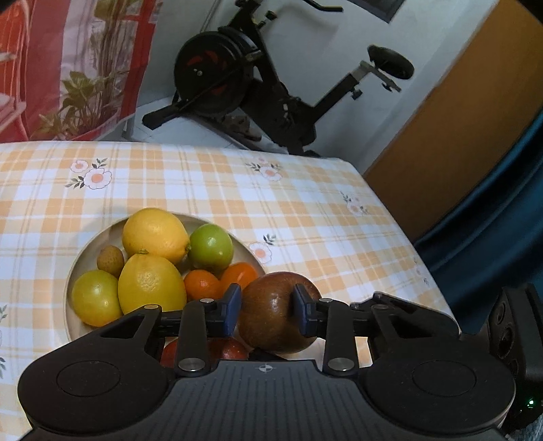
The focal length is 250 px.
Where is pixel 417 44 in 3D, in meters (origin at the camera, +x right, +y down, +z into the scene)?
(0.738, -0.904, 0.819)

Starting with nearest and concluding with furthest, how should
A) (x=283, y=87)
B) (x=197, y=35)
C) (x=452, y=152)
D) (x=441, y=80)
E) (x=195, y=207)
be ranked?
(x=195, y=207) < (x=441, y=80) < (x=452, y=152) < (x=283, y=87) < (x=197, y=35)

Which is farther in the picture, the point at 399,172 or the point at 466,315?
the point at 399,172

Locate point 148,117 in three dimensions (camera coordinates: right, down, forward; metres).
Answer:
(-0.604, -0.575, 1.109)

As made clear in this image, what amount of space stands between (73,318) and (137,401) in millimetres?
167

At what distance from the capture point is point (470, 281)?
50.2 centimetres

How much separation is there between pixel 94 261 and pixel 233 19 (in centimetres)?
120.5

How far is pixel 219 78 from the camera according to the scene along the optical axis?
105.7 cm

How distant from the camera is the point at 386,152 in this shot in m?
0.726

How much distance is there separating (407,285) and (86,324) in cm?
45.3

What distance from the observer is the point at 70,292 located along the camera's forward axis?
0.518ft

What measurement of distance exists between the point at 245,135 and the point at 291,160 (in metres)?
0.965

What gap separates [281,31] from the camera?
1.054 metres

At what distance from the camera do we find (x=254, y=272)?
240mm

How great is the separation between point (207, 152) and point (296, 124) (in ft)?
2.648

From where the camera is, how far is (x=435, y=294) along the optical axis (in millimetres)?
408

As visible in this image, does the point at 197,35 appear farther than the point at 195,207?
Yes

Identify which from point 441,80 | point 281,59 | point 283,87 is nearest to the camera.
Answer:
point 441,80

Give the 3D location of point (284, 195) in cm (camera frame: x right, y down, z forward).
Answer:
(2.9, -5.3, 39.0)

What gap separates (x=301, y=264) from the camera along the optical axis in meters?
0.318

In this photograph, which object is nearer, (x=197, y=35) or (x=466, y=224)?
(x=466, y=224)

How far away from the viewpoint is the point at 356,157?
4.372 feet

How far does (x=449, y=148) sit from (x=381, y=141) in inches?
24.74
